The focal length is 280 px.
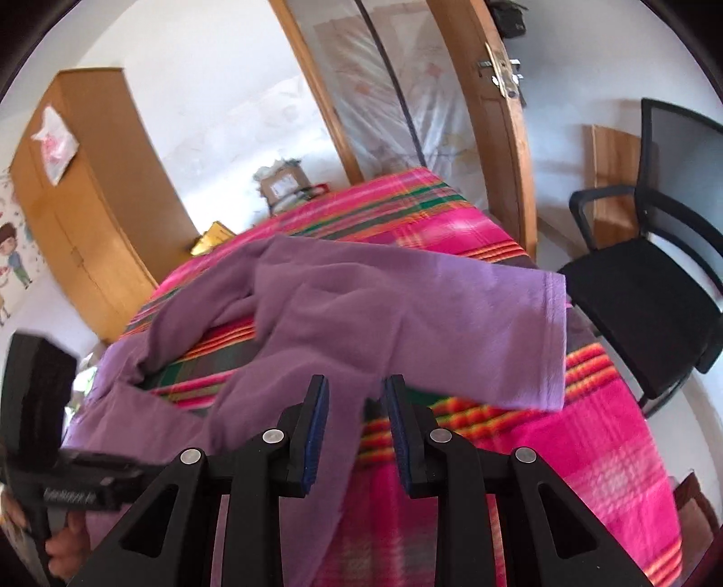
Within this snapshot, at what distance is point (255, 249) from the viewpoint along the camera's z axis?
1.067 ft

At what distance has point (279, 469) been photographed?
67 millimetres

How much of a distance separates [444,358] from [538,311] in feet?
0.24

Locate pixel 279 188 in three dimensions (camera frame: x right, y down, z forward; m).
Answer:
(-0.397, -0.598, 1.236)

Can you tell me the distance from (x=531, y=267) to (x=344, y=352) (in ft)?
0.56

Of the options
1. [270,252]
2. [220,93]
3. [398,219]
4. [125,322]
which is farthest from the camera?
[125,322]

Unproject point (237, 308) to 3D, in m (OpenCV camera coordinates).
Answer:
(-0.139, -0.003, 0.297)

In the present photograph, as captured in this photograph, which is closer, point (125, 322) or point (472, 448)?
point (472, 448)

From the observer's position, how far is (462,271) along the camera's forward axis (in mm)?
213

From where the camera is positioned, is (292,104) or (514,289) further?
(292,104)

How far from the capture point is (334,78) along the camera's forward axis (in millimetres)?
1191

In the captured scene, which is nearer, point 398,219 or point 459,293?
point 459,293

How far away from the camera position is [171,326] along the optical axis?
28.5 cm

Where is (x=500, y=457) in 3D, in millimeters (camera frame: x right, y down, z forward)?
(43, 45, 70)

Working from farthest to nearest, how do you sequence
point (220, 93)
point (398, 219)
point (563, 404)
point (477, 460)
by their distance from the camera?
point (220, 93) > point (398, 219) > point (563, 404) > point (477, 460)

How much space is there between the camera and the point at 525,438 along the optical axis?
11.5 centimetres

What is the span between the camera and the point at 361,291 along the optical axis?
0.706 feet

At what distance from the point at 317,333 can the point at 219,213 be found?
1560mm

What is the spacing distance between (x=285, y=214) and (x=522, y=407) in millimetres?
623

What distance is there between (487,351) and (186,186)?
173.4cm

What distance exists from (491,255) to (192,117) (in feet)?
5.41

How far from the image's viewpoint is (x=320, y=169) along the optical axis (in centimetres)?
130.8

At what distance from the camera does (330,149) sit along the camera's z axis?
4.098 ft
